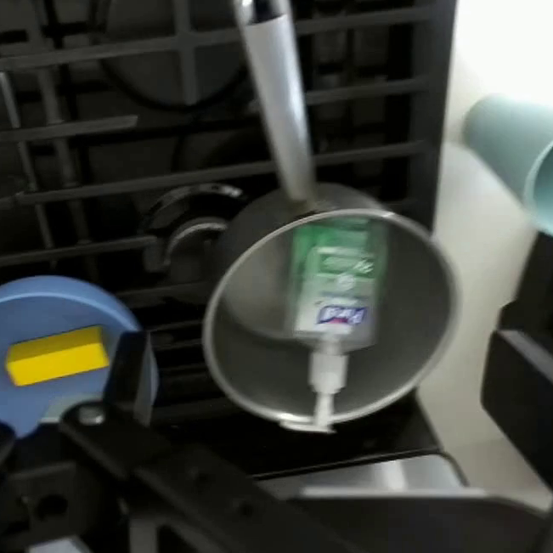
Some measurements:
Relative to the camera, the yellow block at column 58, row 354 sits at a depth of 53 centimeters.
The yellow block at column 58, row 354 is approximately 4 centimeters in width.
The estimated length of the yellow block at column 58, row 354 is 9 centimeters.
